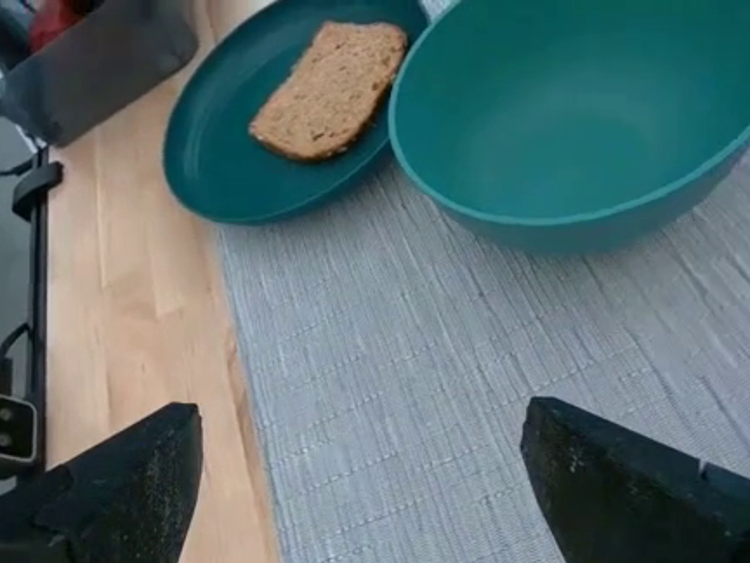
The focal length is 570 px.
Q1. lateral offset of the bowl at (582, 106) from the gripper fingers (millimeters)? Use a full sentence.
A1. To line the gripper up with the bowl at (582, 106), it needs to move 124 mm to the right.

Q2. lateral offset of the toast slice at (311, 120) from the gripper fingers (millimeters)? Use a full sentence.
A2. To line the gripper up with the toast slice at (311, 120), it needs to move 13 mm to the left.

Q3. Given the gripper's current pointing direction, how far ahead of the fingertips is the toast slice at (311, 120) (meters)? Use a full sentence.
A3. Along the gripper's pointing direction, the toast slice at (311, 120) lies ahead of the fingertips by 0.291 m.

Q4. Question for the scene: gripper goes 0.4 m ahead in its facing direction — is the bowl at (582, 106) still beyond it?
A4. No

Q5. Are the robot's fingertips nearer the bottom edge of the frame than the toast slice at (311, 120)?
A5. Yes.

